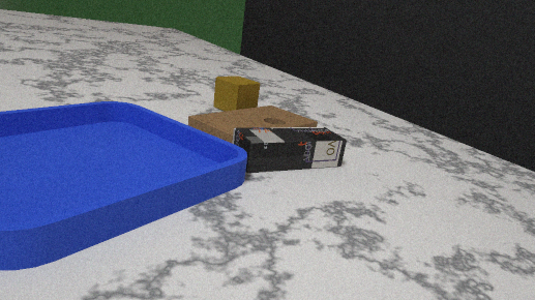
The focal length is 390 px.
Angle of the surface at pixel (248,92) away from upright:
0 degrees
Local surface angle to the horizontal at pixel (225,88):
90 degrees
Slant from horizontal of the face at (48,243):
90 degrees
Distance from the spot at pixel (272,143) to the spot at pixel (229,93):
6 in
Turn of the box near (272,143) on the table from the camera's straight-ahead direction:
61 degrees
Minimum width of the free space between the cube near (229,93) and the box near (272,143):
5 in
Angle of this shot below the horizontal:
20 degrees
